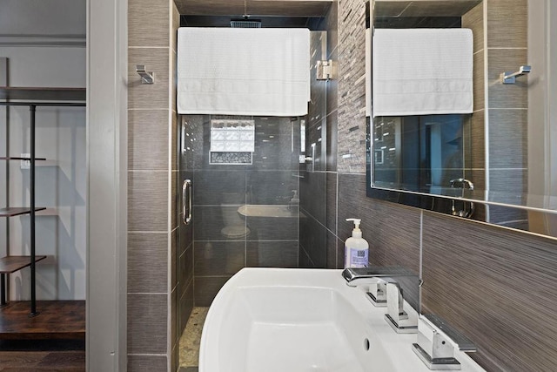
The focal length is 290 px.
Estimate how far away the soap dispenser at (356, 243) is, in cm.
90.4
